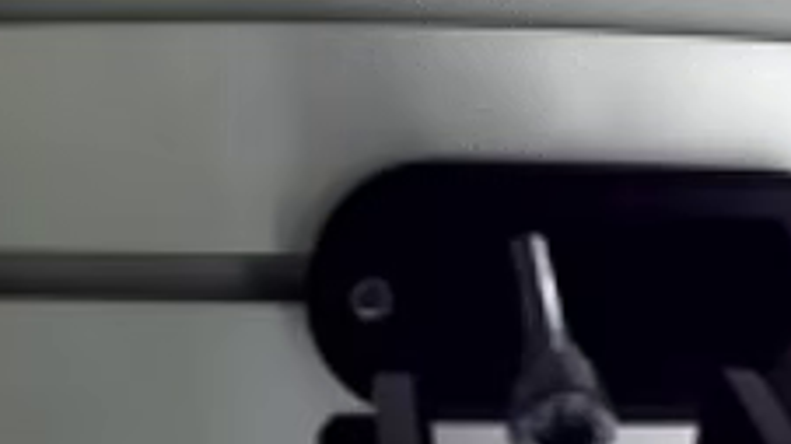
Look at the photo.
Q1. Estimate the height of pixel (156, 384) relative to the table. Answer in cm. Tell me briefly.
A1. Relative to the table, the height of pixel (156, 384) is 0.0 centimetres.

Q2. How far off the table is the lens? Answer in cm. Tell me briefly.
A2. The lens's height over the table is 22.9 centimetres.

